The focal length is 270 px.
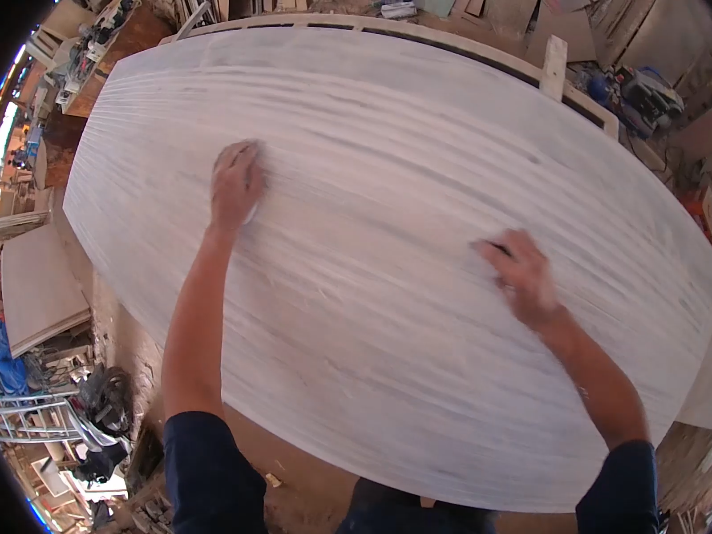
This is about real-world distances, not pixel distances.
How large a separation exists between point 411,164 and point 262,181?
22.2cm

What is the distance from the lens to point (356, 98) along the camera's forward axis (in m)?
0.358

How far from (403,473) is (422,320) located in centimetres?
29.2

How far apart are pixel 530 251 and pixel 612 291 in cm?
20.3

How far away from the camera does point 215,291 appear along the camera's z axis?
320 millimetres

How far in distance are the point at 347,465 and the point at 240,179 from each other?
1.652 ft

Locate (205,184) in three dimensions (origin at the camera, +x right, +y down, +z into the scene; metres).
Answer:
(-0.280, -0.150, 0.434)

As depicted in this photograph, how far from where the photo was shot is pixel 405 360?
36.2 cm

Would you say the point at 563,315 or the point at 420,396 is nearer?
the point at 563,315

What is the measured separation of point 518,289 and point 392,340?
0.592 feet

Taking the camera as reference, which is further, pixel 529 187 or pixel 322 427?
pixel 322 427

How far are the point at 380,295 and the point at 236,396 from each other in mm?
334

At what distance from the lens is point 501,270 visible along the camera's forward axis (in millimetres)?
280

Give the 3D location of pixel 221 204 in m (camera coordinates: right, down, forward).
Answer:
(-0.193, -0.088, 0.351)

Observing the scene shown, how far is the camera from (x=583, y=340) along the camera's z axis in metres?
0.236

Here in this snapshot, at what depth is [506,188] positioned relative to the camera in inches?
12.49

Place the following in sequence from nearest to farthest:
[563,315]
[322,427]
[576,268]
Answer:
[563,315] < [576,268] < [322,427]

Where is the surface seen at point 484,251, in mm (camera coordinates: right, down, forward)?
(154, -19, 302)

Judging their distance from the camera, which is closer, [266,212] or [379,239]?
[379,239]

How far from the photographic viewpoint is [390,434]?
0.375 meters

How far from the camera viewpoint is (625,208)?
0.263 m

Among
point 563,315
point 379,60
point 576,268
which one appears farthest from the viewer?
point 379,60

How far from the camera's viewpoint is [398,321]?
1.180 feet
